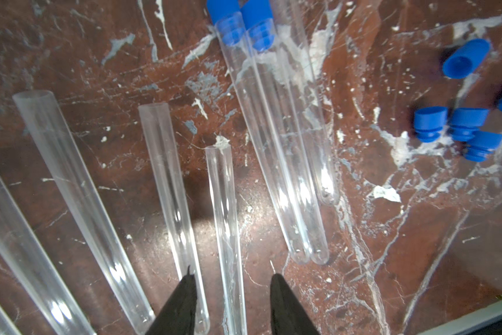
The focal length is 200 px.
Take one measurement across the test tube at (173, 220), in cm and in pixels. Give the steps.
Actual size ≈ 1.6 cm
Opposite edges: (165, 222), (189, 217)
Size in the image = √((189 - 165)² + (222 - 217)²) = 25 px
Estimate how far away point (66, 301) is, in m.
0.13
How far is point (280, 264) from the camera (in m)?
0.15
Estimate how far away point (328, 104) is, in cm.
12.8
